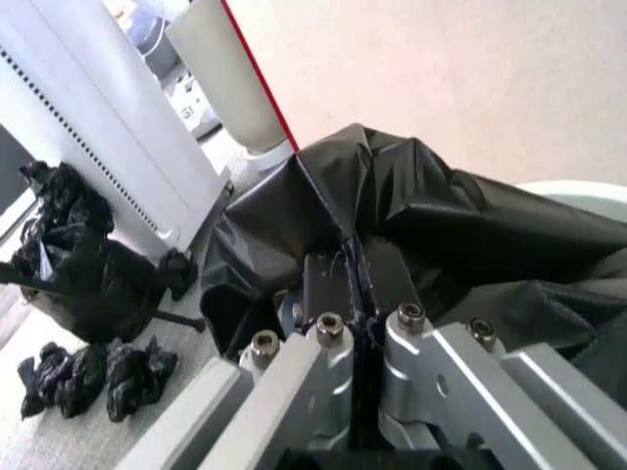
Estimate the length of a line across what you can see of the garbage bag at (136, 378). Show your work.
Physical span ≈ 15.3 cm
Edge pixels: (107, 378), (168, 378)
Span in pixels = 168 - 107 = 61 px
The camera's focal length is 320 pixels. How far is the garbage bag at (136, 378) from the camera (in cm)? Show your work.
Distance from the camera = focal length × physical span / span in pixels = 320 × 15.3 / 61 = 80.3 cm
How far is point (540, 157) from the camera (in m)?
0.470
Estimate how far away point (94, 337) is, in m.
1.056
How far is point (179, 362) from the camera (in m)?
0.883
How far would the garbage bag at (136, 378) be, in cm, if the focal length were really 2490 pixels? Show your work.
Distance from the camera = focal length × physical span / span in pixels = 2490 × 15.3 / 61 = 624.5 cm
